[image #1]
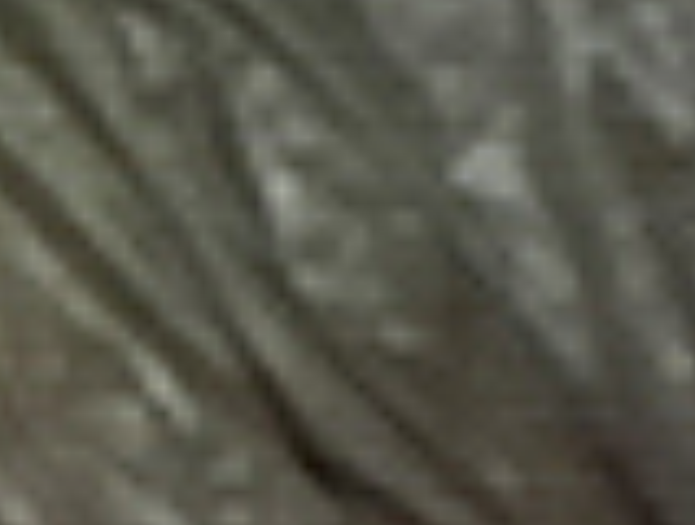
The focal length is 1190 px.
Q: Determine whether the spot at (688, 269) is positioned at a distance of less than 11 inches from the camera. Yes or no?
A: yes
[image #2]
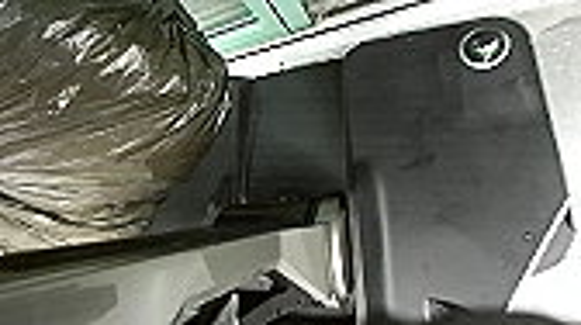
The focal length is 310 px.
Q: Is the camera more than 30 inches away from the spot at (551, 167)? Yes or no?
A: no
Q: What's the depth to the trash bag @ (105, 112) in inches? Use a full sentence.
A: The depth at the trash bag @ (105, 112) is 9.6 inches.
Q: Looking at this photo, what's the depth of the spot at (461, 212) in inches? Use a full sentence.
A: From the lens, the spot at (461, 212) is about 13.4 inches away.
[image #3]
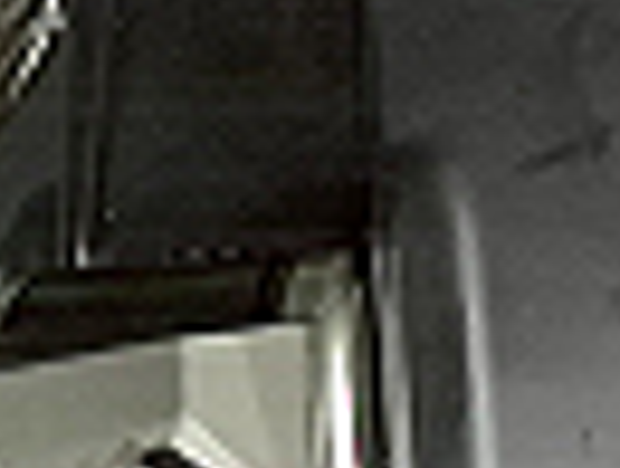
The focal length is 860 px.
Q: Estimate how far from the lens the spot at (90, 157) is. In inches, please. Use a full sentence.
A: Seen from the camera, the spot at (90, 157) lies at a depth of 18.0 inches.
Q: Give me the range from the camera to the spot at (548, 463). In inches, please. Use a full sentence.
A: Along the camera's viewing axis, the spot at (548, 463) is 14.6 inches out.
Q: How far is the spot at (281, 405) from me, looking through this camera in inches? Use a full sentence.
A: The estimated depth of the spot at (281, 405) from the camera is 11.7 inches.
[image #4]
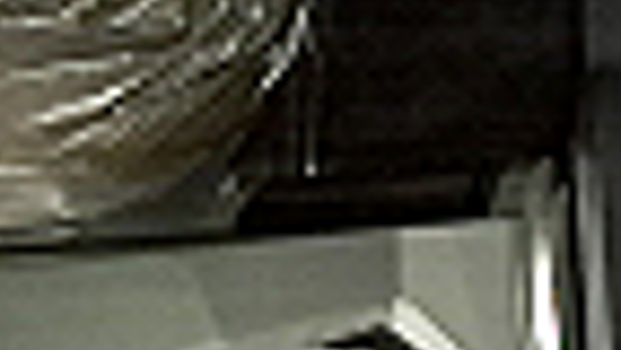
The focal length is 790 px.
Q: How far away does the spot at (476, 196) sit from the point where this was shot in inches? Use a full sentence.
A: Judging by eye, the spot at (476, 196) is 13.0 inches from the camera.
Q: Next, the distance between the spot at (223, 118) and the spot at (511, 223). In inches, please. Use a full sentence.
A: The real-world distance between the spot at (223, 118) and the spot at (511, 223) is approximately 4.6 inches.
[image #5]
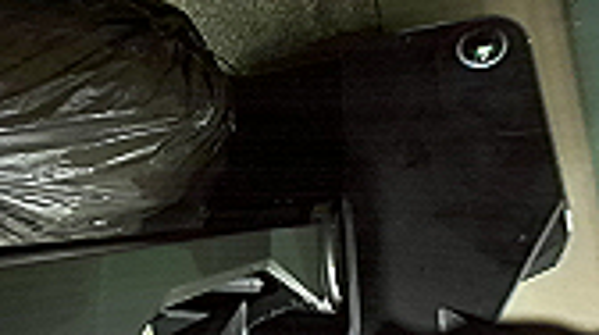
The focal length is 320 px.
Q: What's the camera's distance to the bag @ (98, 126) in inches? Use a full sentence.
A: Seen from the camera, the bag @ (98, 126) lies at a depth of 9.9 inches.
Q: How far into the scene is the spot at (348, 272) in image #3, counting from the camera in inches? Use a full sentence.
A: The distance from the camera to the spot at (348, 272) in image #3 is 13.7 inches.
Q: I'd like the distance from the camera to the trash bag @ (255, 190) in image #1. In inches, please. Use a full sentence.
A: The z-distance from the camera to the trash bag @ (255, 190) in image #1 is 5.1 inches.
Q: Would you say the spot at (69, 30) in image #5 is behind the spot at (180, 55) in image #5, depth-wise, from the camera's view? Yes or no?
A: no
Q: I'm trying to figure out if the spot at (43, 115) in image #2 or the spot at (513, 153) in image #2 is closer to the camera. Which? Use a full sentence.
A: Between the spot at (513, 153) in image #2 and the spot at (43, 115) in image #2, the nearer to the camera turns out to be the spot at (43, 115) in image #2.
